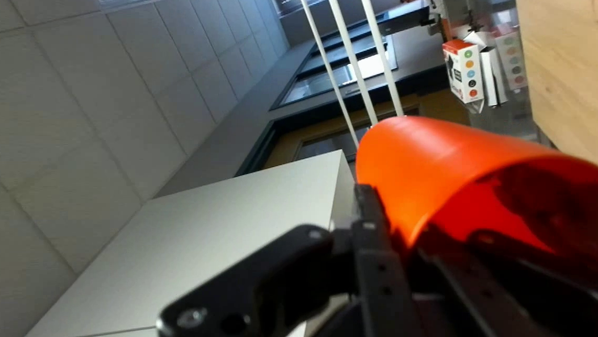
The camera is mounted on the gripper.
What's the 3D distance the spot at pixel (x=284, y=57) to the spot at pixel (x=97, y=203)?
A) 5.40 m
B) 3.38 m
B)
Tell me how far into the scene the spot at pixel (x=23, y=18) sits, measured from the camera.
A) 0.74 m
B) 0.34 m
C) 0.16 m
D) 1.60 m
D)
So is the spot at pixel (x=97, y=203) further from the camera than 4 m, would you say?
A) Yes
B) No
B)
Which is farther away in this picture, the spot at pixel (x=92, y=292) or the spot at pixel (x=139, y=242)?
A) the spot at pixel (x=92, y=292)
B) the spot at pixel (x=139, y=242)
B)
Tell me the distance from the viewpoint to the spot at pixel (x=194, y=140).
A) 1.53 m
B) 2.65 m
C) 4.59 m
B)
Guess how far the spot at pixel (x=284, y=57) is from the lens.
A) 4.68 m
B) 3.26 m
A)
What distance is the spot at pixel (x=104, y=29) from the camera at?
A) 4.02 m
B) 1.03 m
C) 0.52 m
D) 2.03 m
D)
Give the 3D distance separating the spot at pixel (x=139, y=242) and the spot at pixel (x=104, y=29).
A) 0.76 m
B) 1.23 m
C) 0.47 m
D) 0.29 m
B)
